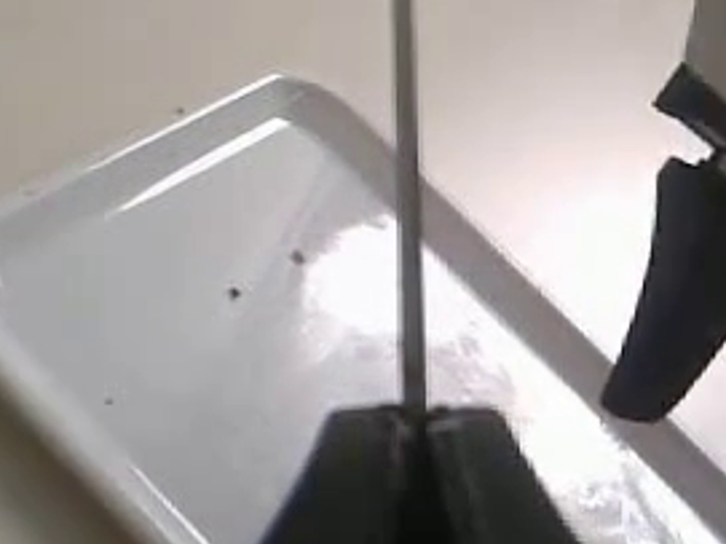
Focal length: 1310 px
**Check whether the distance from the camera to the surface at (312, 121) exceeds 30 in.**
No.

**The surface at (54, 486) vs the surface at (242, 71): is the first one nearer the camera?**
Yes.

**Determine whether the surface at (322, 65) is positioned farther from the camera than the surface at (261, 320).**
Yes.

**Calculate the distance from the surface at (54, 486) to the surface at (322, 65). Measure in inches.**
It's about 8.8 in.

**I want to know how far the surface at (459, 154) is from the camera. Measure in inches.**
Roughly 20.1 in from the viewpoint.

**Find the real distance, not the image one, between the surface at (459, 154) and the surface at (154, 427). Measure in inches.**
It comes to 8.1 in.

